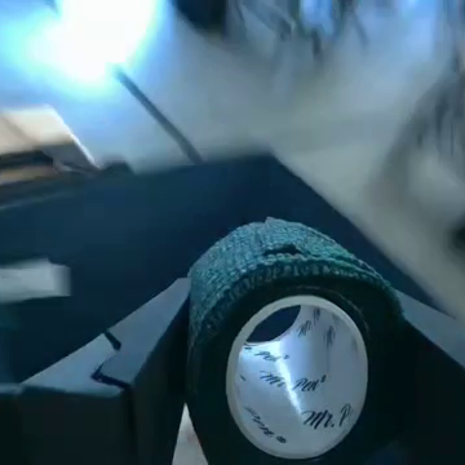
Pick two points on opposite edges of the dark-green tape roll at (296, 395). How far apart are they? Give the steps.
Real size: about 4.2 cm
Edge pixels: (190, 342), (406, 342)
Size in the image = 406 - 190 = 216 px
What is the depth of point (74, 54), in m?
2.509
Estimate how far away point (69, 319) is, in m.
0.363
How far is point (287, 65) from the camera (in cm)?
357.9
